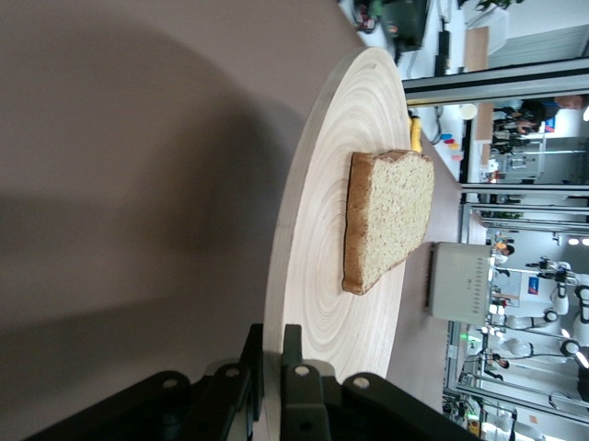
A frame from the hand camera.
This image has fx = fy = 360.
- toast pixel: (386, 216)
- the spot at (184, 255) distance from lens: 0.259 meters
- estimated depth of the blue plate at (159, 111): blue plate not found
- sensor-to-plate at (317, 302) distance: 0.239 meters
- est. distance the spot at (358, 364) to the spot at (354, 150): 0.183 meters
